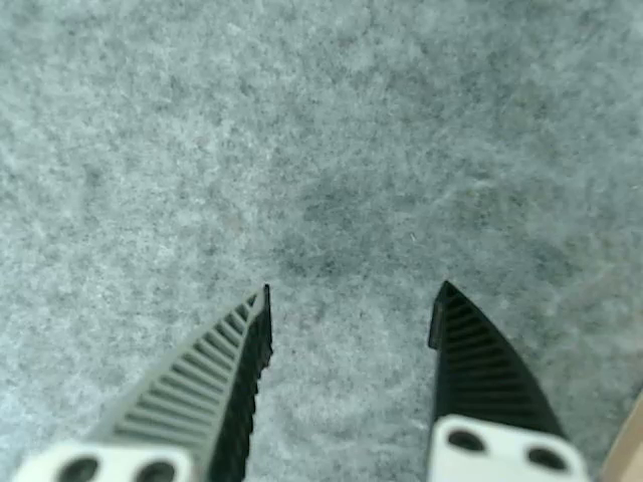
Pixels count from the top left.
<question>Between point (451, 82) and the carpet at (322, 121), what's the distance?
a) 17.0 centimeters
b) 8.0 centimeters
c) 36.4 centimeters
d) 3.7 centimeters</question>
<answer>d</answer>
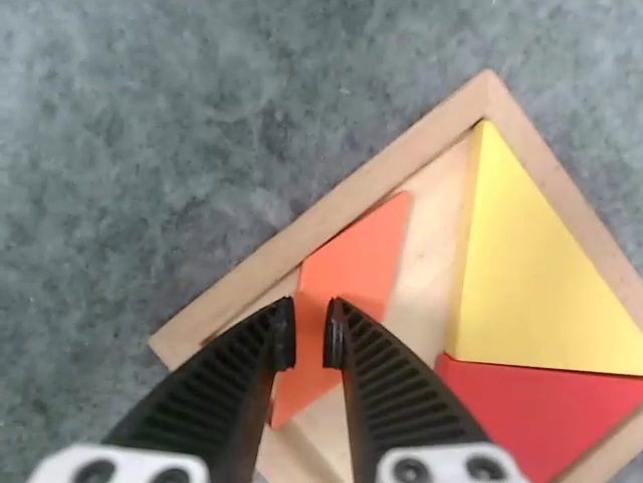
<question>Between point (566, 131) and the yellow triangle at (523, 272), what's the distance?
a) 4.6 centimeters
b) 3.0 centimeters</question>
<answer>a</answer>
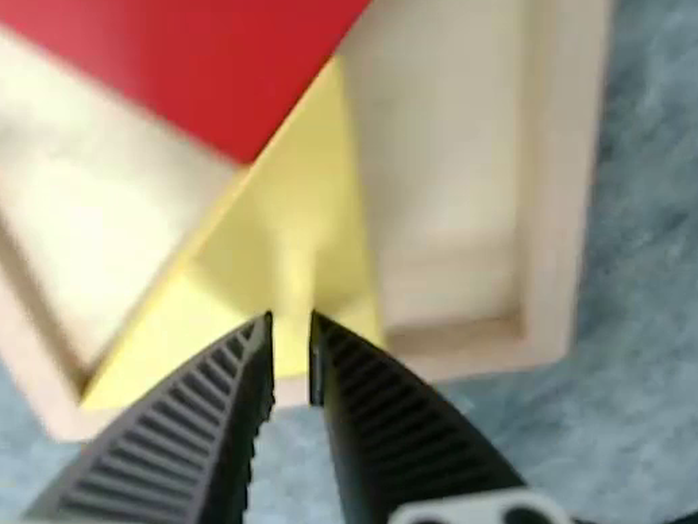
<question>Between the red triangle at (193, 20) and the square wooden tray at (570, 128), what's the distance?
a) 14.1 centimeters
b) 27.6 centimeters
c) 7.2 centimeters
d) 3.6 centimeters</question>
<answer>c</answer>
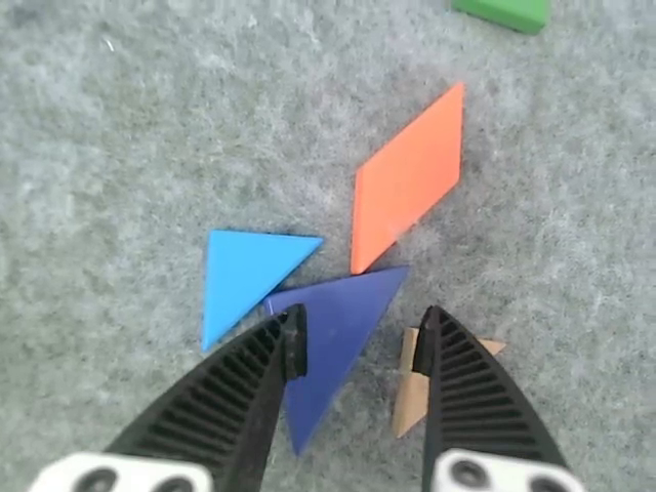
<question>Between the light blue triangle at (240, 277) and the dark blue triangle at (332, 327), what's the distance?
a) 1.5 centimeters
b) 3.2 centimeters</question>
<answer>b</answer>
